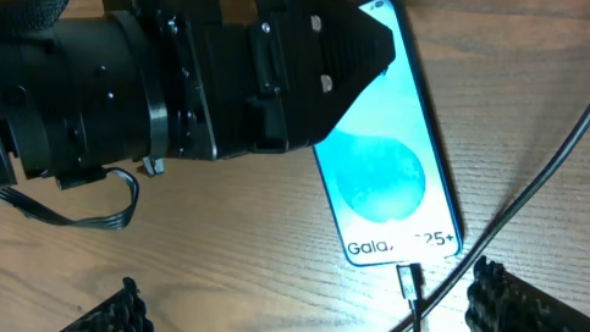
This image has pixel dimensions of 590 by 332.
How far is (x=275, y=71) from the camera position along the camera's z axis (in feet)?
0.432

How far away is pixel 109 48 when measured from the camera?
0.446 ft

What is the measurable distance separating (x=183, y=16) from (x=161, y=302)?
31.5cm

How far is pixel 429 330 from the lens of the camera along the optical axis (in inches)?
10.25

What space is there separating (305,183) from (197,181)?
9.6cm

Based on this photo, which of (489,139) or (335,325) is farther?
(335,325)

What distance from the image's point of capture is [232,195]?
1.002 ft

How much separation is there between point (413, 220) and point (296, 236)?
0.088m

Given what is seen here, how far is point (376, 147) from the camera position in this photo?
237mm

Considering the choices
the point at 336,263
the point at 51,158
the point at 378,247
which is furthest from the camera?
the point at 336,263

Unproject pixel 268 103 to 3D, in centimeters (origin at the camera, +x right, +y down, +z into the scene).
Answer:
(-0.9, -2.2, 13.6)

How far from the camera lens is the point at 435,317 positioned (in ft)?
0.840

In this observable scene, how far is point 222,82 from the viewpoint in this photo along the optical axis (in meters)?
0.133

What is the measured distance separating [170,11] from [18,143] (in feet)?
0.208

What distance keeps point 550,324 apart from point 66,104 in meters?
0.140

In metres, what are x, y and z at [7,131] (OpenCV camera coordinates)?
(-0.087, -0.011, 0.120)

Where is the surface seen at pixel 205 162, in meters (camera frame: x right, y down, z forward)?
(-0.069, -0.002, 0.309)

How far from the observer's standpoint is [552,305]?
72 mm

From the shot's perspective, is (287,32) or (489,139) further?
(489,139)

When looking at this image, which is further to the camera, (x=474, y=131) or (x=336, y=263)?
(x=336, y=263)

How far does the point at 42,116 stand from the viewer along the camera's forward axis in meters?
0.122

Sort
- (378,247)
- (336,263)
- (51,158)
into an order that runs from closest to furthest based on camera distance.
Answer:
(51,158) < (378,247) < (336,263)

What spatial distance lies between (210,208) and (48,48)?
0.205 m
